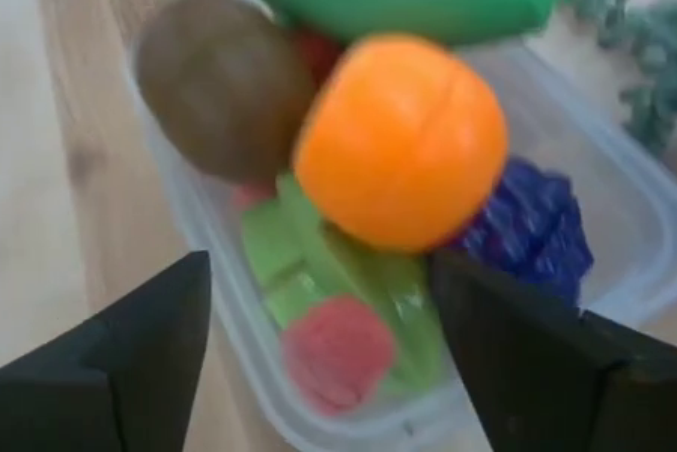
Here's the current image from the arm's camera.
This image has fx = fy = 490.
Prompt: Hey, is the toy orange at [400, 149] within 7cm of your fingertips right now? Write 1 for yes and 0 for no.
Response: 1

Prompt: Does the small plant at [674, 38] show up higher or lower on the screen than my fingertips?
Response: higher

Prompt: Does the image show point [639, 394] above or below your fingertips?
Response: below

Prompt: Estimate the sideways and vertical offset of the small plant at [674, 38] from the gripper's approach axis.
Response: 11.7cm to the right / 4.5cm up

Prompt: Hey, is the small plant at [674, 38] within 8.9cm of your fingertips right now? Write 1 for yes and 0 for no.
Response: 0

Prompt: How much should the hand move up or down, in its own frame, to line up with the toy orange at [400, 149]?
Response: 2.5cm up

